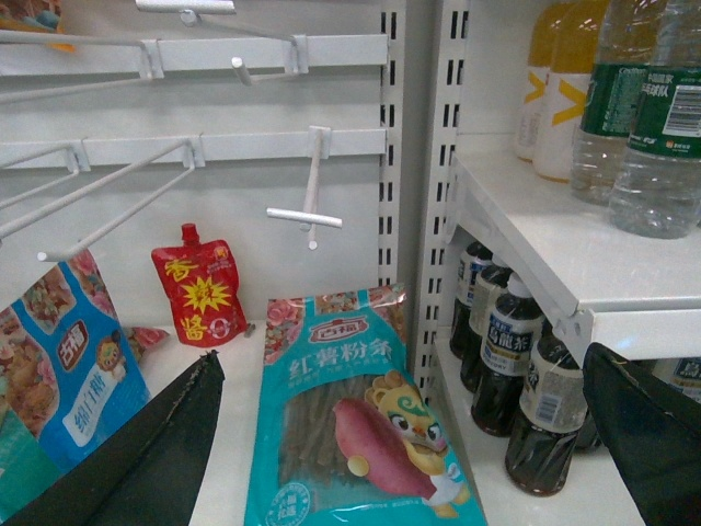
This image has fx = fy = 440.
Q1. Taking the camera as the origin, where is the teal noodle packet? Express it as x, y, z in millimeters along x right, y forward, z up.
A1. (1, 416, -147)

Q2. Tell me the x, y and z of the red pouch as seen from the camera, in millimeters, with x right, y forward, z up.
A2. (-207, 567, -17)

